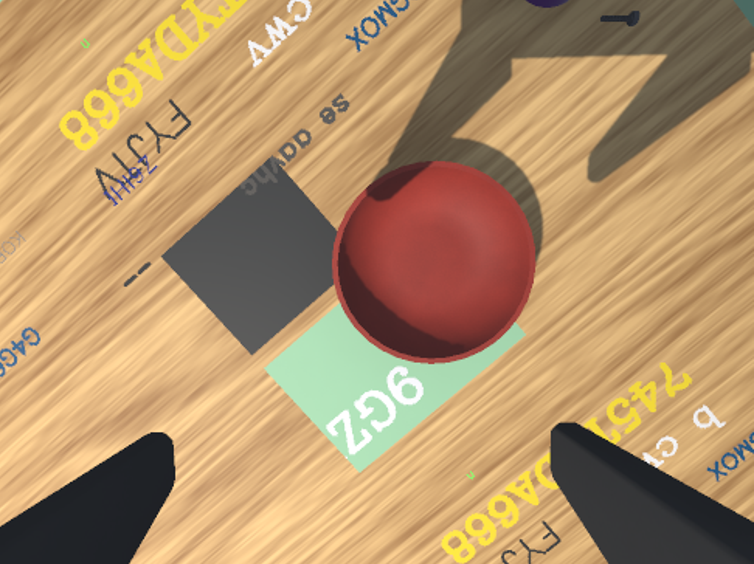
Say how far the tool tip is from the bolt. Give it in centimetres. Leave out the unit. 27.2
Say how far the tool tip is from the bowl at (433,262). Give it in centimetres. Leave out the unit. 15.4
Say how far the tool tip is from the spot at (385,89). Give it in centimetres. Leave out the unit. 20.3
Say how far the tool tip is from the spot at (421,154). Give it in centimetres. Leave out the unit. 18.3
